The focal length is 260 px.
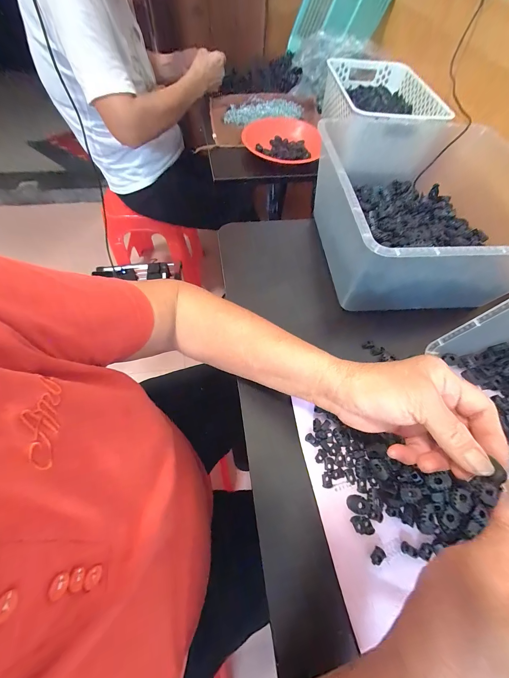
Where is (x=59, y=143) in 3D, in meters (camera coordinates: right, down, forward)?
(-1.438, -1.442, 1.894)

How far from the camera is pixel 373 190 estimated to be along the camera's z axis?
0.470 meters

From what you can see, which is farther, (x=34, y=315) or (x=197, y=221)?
(x=197, y=221)

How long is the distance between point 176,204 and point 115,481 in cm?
92.5

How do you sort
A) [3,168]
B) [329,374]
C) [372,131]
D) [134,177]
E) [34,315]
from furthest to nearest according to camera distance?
[3,168]
[134,177]
[372,131]
[329,374]
[34,315]

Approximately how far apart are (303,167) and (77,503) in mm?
686

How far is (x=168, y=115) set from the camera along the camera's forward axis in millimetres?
652

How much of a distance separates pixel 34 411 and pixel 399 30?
124.5cm

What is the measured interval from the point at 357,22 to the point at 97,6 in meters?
0.671

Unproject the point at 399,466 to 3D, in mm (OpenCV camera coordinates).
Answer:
(158, 140, 281)

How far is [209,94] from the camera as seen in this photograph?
2.487ft

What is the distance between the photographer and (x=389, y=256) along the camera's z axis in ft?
0.881

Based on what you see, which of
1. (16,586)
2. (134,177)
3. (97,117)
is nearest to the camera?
(16,586)

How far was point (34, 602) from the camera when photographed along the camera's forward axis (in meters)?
0.142

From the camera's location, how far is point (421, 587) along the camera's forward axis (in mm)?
160

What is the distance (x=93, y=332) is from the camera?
0.727 feet

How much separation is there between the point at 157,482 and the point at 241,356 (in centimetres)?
14.1

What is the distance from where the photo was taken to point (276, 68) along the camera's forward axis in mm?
798

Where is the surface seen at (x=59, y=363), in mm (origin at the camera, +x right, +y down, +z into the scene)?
(-144, 18, 189)

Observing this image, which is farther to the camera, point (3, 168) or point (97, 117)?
point (3, 168)

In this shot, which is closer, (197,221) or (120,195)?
(120,195)

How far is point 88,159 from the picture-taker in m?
1.924

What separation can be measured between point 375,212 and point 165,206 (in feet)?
2.404
